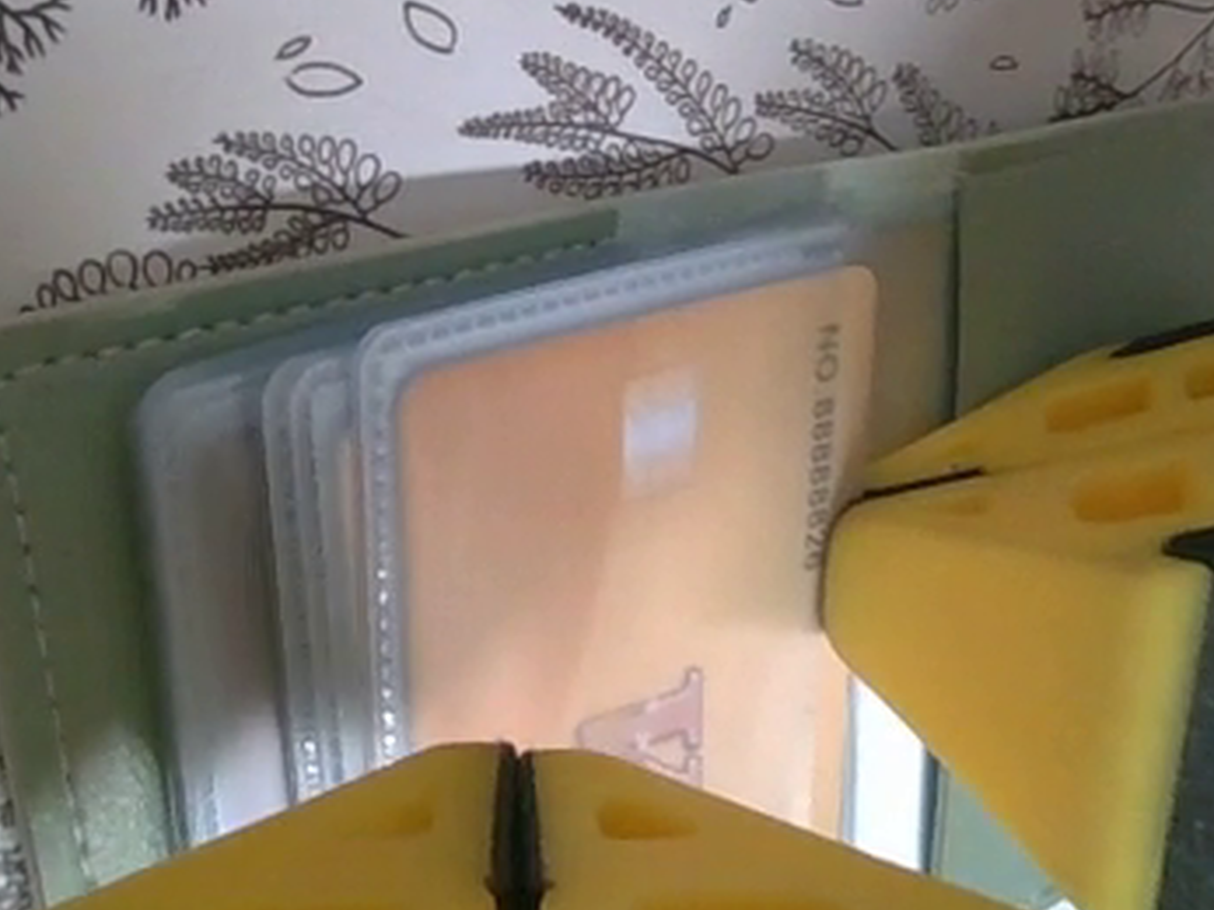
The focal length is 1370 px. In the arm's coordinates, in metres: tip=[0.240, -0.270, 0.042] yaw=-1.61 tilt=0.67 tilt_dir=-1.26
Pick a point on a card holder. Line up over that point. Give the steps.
Card holder: at (1058, 239)
Spot straight below the gripper: (362, 690)
Error right in the image: about 0.095 m
Error up in the image: about 0.025 m
Image right, in the arm's axes = (cos(yaw), sin(yaw)) = (cos(-1.61), sin(-1.61)) = (-0.039, -0.999)
Image up, in the arm's axes = (-sin(yaw), cos(yaw)) = (0.999, -0.039)
Move = error right * image right + error up * image up = 0.095 * (-0.039, -0.999) + 0.025 * (0.999, -0.039) = (0.021, -0.096) m
Target = tip + move = (0.240, -0.270) + (0.021, -0.096) = (0.261, -0.366) m
Length of the move = sqrt(0.021^2 + (-0.096)^2) = 0.098 m
Already lined up (within 0.02 m)? 0.098 >= 0.02, so no
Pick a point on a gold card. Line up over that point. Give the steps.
Gold card: at (624, 491)
Spot straight below the gripper: (362, 690)
Error right in the image: about 0.026 m
Error up in the image: about 0.011 m
Image right, in the arm's axes = (cos(yaw), sin(yaw)) = (cos(-1.61), sin(-1.61)) = (-0.039, -0.999)
Image up, in the arm's axes = (-sin(yaw), cos(yaw)) = (0.999, -0.039)
Move = error right * image right + error up * image up = 0.026 * (-0.039, -0.999) + 0.011 * (0.999, -0.039) = (0.010, -0.026) m
Target = tip + move = (0.240, -0.270) + (0.010, -0.026) = (0.250, -0.296) m
Length of the move = sqrt(0.010^2 + (-0.026)^2) = 0.028 m
Already lined up (within 0.02 m)? 0.028 >= 0.02, so no
